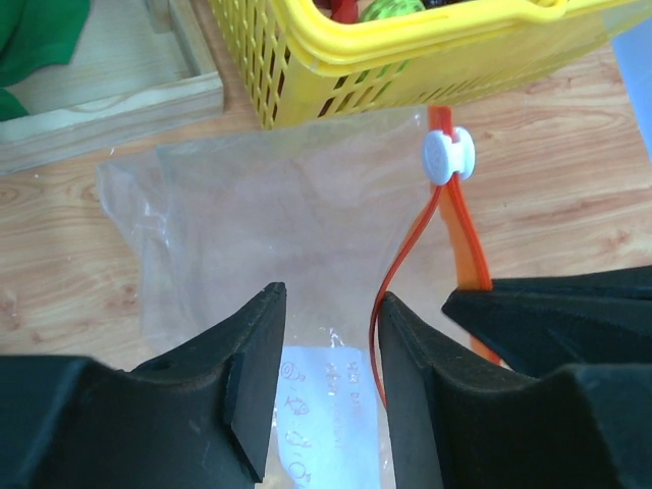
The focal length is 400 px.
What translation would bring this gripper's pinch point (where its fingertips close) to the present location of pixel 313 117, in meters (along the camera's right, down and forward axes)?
(-0.013, -0.115, 0.145)

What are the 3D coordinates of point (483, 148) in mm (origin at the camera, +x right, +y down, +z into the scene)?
(183, -121, 481)

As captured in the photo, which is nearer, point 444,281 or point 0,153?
point 0,153

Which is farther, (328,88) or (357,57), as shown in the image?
(328,88)

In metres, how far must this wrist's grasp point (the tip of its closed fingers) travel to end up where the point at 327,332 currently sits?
0.252

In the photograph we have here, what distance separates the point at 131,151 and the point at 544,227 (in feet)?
1.538

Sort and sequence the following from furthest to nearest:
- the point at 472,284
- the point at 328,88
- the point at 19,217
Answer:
the point at 19,217 → the point at 328,88 → the point at 472,284

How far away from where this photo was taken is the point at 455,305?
0.150m

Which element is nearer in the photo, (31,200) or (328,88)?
(328,88)

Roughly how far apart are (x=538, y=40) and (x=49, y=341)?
463mm

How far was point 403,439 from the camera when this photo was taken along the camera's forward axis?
0.276 feet

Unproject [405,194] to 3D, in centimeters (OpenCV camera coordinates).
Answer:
(8.2, -6.0, 44.2)

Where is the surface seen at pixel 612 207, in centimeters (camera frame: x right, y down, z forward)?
(37.4, -5.4, 52.5)

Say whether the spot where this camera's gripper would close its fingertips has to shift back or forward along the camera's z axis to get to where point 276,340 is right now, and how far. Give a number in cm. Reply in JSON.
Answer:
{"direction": "back", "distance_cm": 2.4}

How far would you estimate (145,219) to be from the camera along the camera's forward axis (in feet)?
1.193

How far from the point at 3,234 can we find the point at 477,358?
1.296 ft

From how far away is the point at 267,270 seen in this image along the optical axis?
1.270ft

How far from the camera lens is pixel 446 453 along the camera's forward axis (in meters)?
0.062

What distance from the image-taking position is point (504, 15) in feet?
0.655

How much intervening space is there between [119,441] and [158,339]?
343 mm

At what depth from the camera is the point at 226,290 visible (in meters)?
0.373

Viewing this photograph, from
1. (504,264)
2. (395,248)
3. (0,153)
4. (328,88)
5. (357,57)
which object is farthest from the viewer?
(504,264)

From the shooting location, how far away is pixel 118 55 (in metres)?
0.376

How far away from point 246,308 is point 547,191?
490 millimetres

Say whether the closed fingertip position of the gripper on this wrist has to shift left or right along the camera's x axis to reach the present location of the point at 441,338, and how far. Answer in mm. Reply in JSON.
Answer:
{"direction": "right", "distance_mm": 28}

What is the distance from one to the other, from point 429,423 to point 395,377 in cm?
3.0

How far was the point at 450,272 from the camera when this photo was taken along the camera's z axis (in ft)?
1.447
